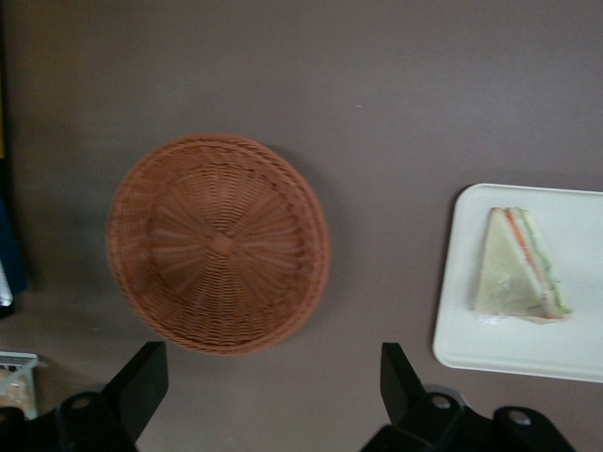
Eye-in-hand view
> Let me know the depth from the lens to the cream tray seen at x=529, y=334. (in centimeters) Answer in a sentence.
The cream tray seen at x=529, y=334 has a depth from the camera of 51.1 cm.
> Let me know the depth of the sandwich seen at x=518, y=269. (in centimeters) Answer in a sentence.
The sandwich seen at x=518, y=269 has a depth from the camera of 49.2 cm.
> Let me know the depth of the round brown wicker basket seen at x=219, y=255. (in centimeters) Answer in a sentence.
The round brown wicker basket seen at x=219, y=255 has a depth from the camera of 51.2 cm.
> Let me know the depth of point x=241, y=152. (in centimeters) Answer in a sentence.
Point x=241, y=152 has a depth from the camera of 44.3 cm.
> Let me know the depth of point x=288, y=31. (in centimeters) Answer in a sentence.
Point x=288, y=31 has a depth from the camera of 45.8 cm.
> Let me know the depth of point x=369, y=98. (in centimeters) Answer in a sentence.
Point x=369, y=98 has a depth from the camera of 46.7 cm.
